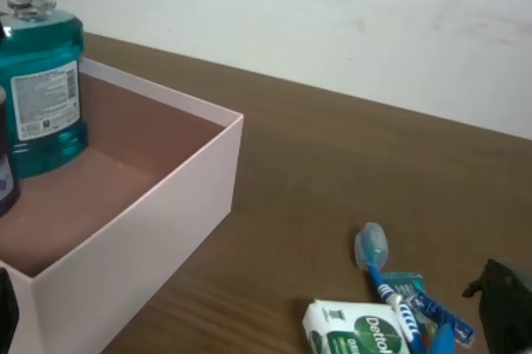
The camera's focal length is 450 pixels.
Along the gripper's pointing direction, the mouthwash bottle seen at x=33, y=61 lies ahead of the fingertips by 250 millimeters.
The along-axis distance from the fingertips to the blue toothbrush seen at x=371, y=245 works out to 192 millimeters.
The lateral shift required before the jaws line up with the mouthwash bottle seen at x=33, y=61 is 148 millimeters left.
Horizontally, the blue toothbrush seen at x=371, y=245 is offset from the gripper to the right.
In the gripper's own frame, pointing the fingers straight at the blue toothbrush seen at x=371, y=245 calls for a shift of 102 millimeters right and 144 millimeters down.
